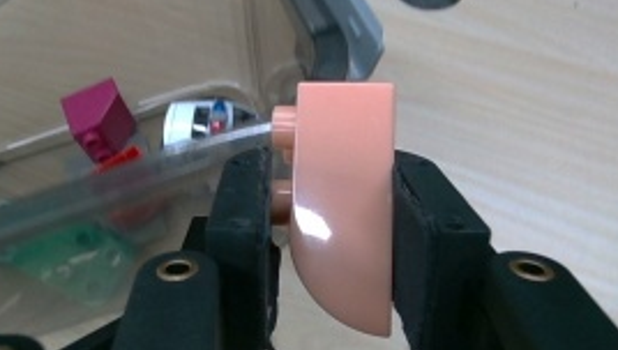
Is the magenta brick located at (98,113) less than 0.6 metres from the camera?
Yep.
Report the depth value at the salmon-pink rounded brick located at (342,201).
0.104 metres.
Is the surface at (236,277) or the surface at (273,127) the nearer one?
The surface at (236,277).
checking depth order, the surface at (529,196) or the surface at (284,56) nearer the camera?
The surface at (284,56).
